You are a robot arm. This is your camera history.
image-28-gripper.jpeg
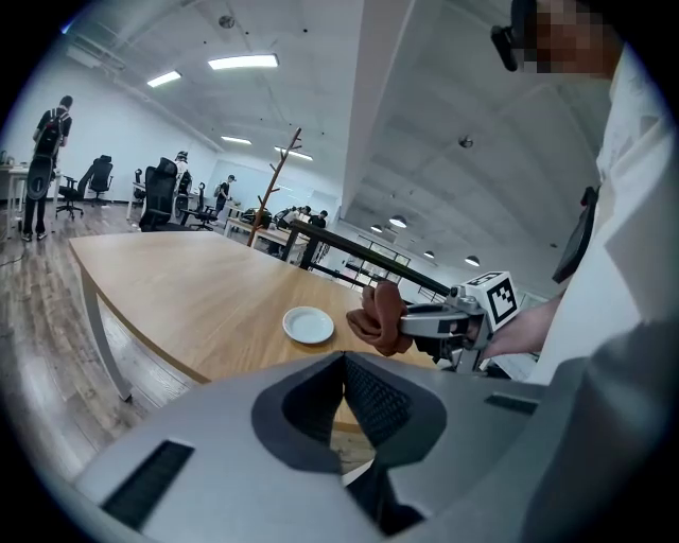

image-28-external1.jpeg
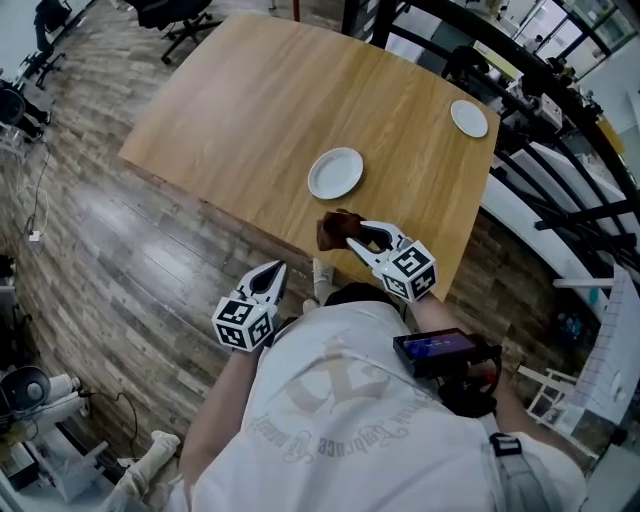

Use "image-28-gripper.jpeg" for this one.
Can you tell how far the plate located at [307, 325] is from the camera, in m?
~0.40 m.
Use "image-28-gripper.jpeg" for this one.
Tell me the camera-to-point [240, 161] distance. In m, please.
~4.69 m.
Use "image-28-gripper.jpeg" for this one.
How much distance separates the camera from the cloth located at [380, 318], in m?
~0.18 m.
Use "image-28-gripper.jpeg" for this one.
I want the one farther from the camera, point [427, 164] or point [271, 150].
Point [271, 150].
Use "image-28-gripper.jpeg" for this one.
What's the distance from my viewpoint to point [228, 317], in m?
~0.29 m.
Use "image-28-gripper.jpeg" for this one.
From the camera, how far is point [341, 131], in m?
~3.28 m.
